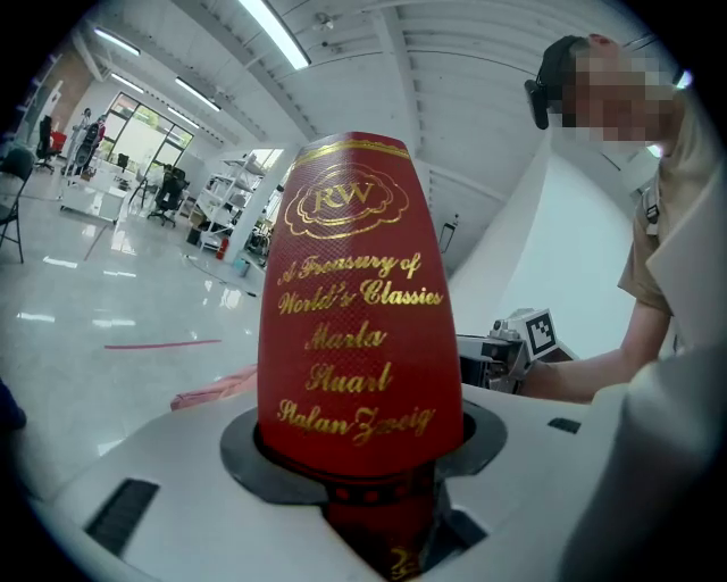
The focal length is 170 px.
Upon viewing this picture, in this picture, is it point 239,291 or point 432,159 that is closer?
point 432,159

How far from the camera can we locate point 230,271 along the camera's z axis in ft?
8.117

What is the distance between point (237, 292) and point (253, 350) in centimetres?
115.9

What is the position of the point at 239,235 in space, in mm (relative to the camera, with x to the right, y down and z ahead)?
(-2324, -1111, 2715)

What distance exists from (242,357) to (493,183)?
3135 millimetres

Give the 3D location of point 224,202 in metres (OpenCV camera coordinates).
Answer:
(-2.572, -1.708, 2.443)

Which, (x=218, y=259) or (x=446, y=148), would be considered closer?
(x=446, y=148)

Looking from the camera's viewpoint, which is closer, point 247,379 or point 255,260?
point 247,379

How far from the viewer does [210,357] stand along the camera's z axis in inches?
39.72

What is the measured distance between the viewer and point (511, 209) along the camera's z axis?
1397 millimetres

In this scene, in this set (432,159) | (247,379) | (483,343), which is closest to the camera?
(483,343)

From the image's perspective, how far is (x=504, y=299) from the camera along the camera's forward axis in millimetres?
640

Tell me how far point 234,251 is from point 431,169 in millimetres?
3508

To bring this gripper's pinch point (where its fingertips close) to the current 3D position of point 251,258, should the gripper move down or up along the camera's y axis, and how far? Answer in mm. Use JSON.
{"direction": "up", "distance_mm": 745}

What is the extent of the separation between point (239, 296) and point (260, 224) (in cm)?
386.6

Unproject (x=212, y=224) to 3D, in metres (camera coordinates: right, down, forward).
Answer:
(-2.758, -1.298, 2.430)

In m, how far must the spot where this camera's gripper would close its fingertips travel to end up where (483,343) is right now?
0.187

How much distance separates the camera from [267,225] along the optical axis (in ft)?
16.003

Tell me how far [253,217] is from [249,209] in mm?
177

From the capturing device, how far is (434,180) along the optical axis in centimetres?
216.0

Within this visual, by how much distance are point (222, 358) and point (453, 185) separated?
326.9 cm

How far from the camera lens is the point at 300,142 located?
8.236ft

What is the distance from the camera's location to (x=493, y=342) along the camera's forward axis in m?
0.206

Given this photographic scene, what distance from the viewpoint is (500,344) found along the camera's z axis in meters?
0.202

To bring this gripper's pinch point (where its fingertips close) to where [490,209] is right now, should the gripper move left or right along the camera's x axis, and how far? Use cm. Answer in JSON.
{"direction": "right", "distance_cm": 176.4}

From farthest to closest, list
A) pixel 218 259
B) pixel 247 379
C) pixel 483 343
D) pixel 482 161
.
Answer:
pixel 218 259
pixel 482 161
pixel 247 379
pixel 483 343

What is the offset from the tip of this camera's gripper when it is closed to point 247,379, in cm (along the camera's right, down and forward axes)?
(-38.4, 21.6, 35.2)
